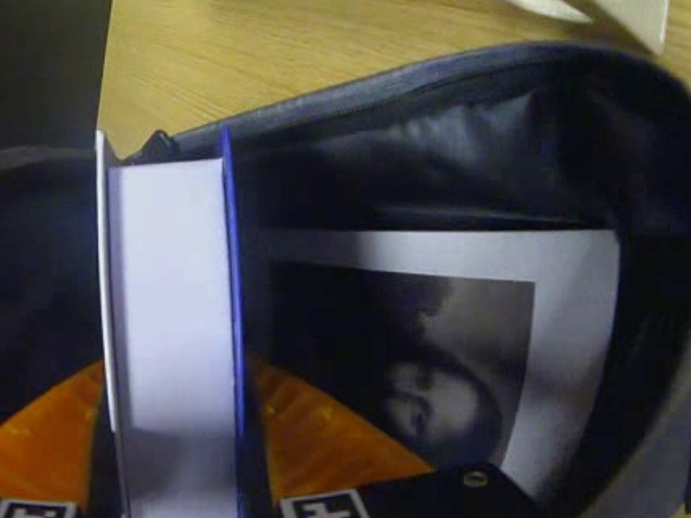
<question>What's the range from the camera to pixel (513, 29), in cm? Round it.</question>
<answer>19</answer>
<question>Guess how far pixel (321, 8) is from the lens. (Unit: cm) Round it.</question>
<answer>26</answer>
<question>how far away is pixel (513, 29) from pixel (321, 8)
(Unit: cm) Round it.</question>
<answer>12</answer>
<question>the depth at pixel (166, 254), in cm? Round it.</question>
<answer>12</answer>
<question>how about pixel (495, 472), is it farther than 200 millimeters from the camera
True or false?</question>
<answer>false</answer>
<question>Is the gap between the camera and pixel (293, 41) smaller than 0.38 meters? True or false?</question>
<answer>true</answer>
